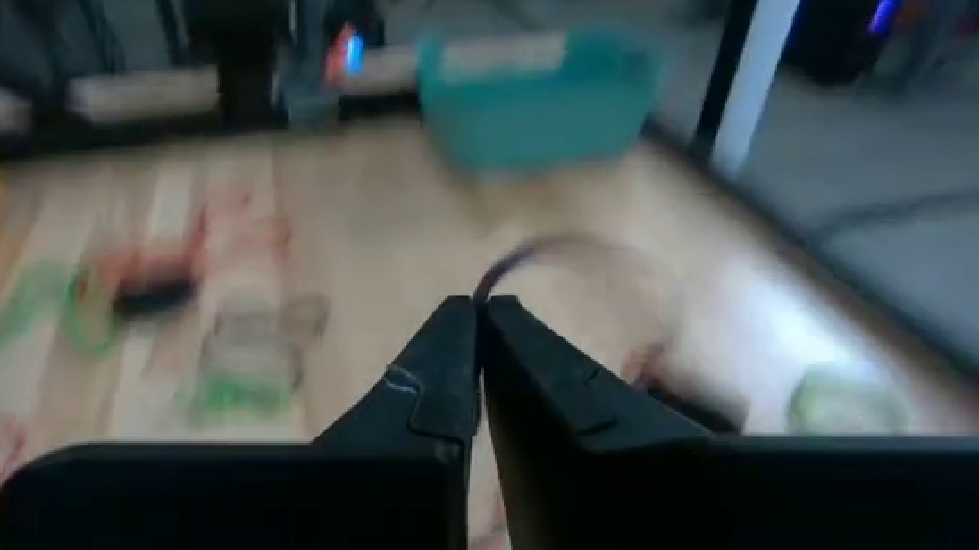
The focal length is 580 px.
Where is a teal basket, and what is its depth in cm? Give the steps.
Location: (518, 118)
Opposite edges: (422, 110), (657, 93)
Size in the image = √((657 - 422)² + (110 - 93)²) = 236 px
True size ≈ 19.9 cm
Depth = focal length × true size / size in the image = 580 × 19.9 / 236 = 48.9 cm
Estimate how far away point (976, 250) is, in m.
1.821
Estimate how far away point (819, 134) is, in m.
2.484
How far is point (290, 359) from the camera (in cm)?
34.2
